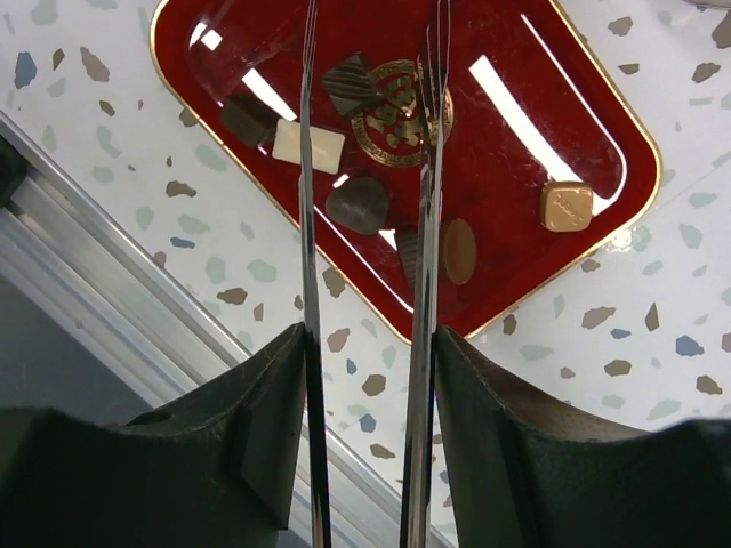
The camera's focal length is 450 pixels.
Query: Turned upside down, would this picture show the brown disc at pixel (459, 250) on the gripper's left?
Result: yes
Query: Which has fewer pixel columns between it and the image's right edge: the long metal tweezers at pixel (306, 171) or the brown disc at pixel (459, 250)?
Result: the brown disc
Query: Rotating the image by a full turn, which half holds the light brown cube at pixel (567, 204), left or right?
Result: right
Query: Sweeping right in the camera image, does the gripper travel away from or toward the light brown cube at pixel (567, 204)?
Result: toward
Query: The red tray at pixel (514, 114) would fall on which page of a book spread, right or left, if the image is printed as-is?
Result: right
